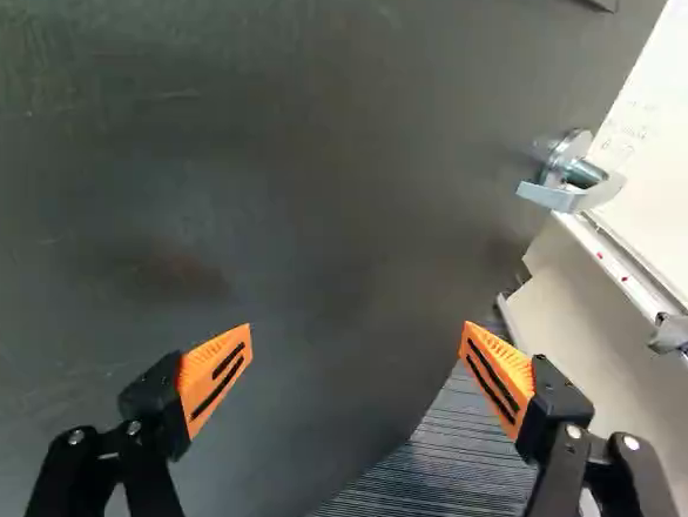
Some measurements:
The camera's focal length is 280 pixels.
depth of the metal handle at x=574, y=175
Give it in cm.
The camera is 32.4 centimeters from the metal handle at x=574, y=175.
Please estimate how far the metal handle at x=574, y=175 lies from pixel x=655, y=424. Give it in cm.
90.1 centimeters
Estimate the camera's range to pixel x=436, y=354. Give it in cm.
It's about 55.0 centimeters away.
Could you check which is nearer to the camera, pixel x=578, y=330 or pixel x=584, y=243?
Going with pixel x=584, y=243.
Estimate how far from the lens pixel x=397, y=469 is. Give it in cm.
I'd estimate 91.4 centimeters.
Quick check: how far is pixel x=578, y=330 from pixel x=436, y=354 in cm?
87.5 centimeters or so.
